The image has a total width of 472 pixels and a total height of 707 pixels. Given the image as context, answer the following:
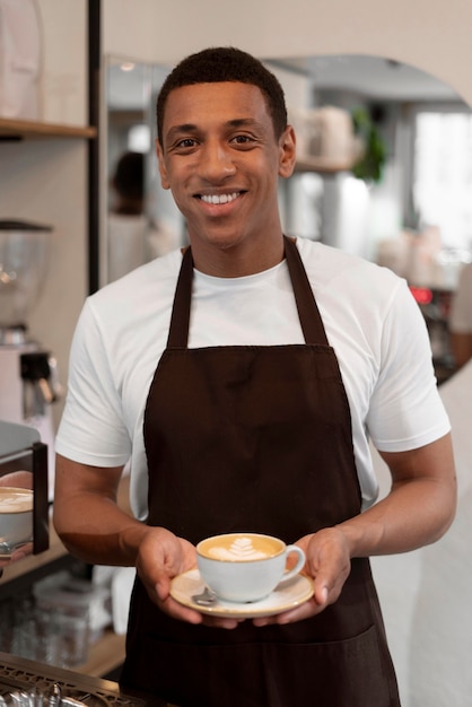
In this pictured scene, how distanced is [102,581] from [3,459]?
4.12 ft

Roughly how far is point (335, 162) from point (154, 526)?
1349 millimetres

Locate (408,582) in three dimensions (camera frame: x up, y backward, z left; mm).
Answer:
(-560, -2396, -422)

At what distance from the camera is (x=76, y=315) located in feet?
8.29

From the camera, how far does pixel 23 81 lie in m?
2.22

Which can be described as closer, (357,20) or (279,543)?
(279,543)

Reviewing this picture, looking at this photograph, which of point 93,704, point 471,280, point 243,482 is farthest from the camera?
point 471,280

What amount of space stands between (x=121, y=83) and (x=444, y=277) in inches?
37.0

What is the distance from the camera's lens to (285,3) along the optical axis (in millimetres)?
2355

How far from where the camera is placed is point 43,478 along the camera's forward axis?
4.78 ft

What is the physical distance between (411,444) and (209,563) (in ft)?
1.36

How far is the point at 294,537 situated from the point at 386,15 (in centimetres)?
136

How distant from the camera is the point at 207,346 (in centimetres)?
144

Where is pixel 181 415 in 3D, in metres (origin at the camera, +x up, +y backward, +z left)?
(-0.09, -1.39, 0.08)

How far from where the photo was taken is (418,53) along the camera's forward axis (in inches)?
87.7

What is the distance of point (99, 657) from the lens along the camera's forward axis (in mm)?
2383

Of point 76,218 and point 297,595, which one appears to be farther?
point 76,218

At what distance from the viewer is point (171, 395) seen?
4.60 feet

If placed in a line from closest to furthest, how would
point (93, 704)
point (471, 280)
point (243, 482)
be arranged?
1. point (93, 704)
2. point (243, 482)
3. point (471, 280)

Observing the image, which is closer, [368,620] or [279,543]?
[279,543]

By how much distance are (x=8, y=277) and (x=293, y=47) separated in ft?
2.94

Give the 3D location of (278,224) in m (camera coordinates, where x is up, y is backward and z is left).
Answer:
(0.19, -1.46, -0.06)

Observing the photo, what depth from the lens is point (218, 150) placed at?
1333 mm
